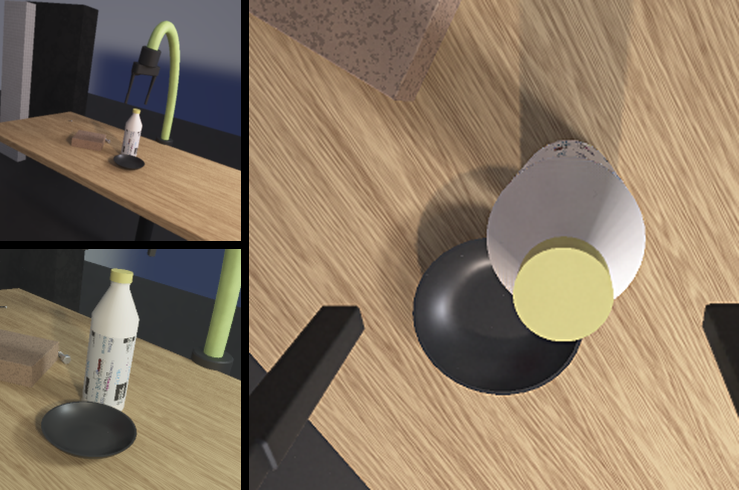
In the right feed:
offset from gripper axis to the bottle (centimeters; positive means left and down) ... (-0.8, -0.1)
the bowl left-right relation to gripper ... left
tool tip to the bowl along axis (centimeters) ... 20.2
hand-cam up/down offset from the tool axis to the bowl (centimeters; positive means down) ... 15.0
